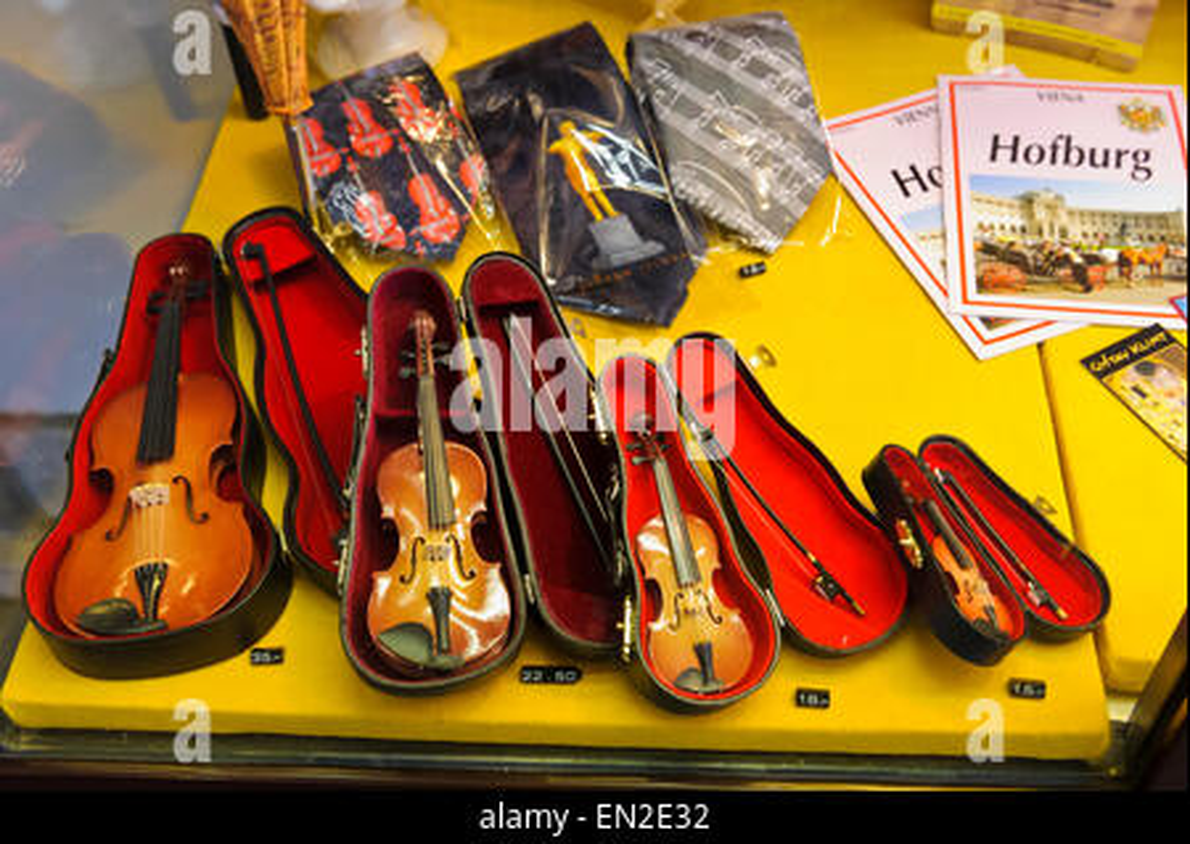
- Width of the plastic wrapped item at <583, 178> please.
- 0.086 metres
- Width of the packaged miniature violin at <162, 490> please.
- 0.083 metres
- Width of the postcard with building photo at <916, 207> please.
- 0.115 metres
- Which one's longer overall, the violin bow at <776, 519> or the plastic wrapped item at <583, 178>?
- the plastic wrapped item
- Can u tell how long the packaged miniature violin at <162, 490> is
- 0.197 metres
